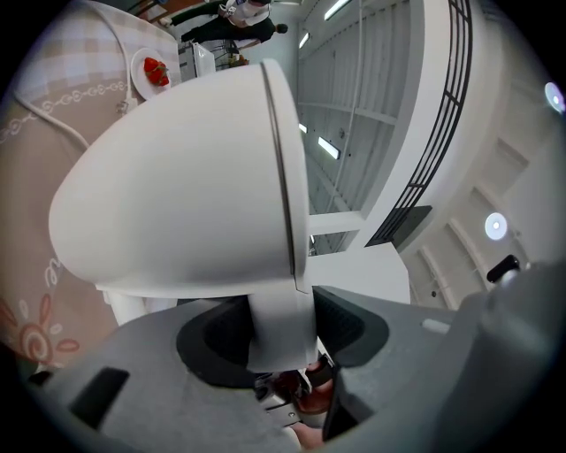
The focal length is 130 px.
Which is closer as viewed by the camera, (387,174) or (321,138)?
(387,174)

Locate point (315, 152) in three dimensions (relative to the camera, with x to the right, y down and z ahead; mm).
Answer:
(1122, -2502, 4303)

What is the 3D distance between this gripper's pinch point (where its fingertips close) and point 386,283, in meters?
3.179

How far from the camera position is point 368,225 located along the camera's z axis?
2084 millimetres

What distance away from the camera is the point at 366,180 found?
2.122 meters

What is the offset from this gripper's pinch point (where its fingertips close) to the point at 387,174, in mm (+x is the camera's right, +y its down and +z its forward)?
(1307, -672, 1267)

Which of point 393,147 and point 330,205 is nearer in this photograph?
point 393,147

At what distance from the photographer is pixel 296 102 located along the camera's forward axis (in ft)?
14.715

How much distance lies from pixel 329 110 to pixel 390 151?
2568 millimetres

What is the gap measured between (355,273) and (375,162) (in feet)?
6.799

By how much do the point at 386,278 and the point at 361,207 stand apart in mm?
1581

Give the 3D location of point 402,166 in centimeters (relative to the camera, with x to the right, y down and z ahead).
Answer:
(148.5, -71.0, 125.8)

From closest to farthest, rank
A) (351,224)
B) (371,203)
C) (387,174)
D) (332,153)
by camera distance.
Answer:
(387,174) → (371,203) → (351,224) → (332,153)

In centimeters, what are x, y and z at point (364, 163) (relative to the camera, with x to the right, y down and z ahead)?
(147.3, -109.6, 207.9)

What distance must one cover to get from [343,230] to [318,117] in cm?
367.1

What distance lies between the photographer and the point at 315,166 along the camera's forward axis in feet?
13.994

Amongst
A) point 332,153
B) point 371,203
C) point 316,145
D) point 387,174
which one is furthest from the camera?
point 316,145

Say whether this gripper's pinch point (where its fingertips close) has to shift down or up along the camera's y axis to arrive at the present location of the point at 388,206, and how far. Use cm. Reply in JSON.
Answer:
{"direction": "up", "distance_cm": 32.6}

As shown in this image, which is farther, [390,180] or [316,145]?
[316,145]

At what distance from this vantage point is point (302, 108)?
4512 millimetres

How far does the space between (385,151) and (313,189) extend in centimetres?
345.4

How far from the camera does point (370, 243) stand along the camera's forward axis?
2.892 metres

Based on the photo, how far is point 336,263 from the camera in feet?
8.338

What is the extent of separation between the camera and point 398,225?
2.610 metres

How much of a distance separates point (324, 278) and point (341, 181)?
7.354ft

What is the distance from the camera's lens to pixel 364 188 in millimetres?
2211
